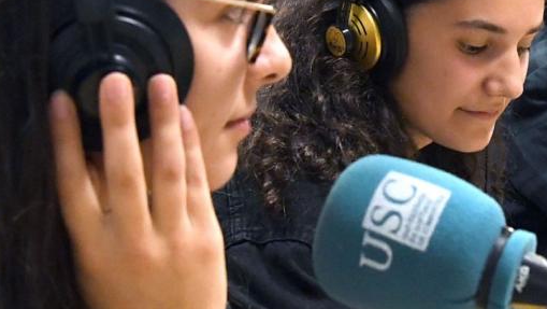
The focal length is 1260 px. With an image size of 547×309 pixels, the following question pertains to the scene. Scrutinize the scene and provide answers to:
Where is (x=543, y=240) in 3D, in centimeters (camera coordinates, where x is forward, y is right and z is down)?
(205, 44, 14)

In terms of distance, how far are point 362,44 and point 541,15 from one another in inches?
10.5

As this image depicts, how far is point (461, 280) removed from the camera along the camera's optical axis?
0.74m

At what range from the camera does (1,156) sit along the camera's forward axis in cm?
87

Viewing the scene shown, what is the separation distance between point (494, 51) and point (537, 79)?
0.52 meters

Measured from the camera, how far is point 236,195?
1407 mm

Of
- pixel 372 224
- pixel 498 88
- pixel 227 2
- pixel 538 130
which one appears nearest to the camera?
pixel 372 224

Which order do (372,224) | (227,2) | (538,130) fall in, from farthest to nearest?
(538,130) > (227,2) > (372,224)

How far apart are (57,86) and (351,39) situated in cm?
71

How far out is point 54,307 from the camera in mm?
908

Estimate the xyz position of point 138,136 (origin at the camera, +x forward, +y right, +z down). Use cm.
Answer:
(89, -9, -1)

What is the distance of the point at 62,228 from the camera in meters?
0.92

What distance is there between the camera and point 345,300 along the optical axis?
2.67 ft

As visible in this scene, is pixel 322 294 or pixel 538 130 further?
pixel 538 130

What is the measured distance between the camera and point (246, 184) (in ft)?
4.63

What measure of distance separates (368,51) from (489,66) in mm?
170

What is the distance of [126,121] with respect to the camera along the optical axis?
0.86m

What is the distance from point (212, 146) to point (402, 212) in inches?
11.7

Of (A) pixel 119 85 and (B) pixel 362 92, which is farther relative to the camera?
(B) pixel 362 92

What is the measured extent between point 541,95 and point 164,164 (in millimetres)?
1304

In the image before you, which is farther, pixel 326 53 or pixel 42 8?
pixel 326 53

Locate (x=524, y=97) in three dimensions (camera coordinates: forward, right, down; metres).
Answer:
(2.09, 0.42, -0.10)

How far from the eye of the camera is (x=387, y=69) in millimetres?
1591
